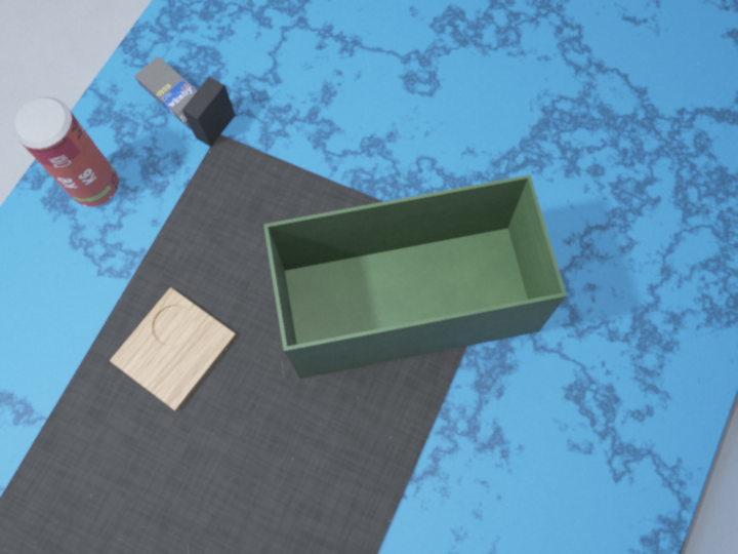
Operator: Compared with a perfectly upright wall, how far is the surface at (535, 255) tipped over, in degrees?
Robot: 0
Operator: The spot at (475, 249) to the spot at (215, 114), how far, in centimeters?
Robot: 30
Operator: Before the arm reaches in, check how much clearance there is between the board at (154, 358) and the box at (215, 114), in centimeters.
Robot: 16
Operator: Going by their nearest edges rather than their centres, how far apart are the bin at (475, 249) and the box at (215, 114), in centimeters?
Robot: 16
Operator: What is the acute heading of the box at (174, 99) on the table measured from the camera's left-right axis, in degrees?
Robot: 44
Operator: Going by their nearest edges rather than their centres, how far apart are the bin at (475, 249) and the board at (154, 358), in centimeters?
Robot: 5
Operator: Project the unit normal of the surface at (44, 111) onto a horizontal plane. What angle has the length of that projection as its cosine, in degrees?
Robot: 90
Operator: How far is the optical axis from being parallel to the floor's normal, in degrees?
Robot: 19
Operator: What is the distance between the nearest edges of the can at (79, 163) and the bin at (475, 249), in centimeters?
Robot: 20
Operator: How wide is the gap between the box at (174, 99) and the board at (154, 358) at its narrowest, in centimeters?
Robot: 19
